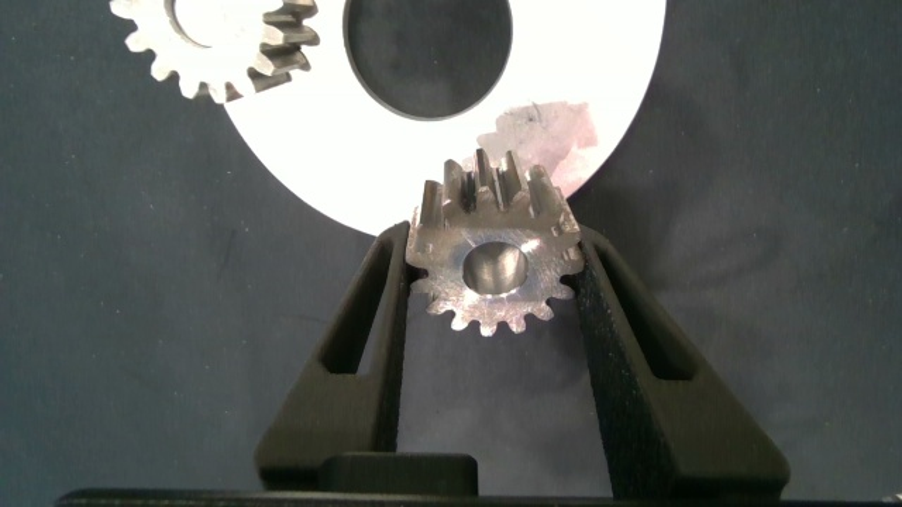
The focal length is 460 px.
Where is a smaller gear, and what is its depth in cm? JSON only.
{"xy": [492, 268], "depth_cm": 11.2}
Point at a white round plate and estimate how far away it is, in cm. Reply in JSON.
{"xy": [592, 127], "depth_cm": 14.6}
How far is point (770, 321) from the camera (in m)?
0.187
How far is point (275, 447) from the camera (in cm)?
6.6
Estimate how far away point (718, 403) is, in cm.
7.2
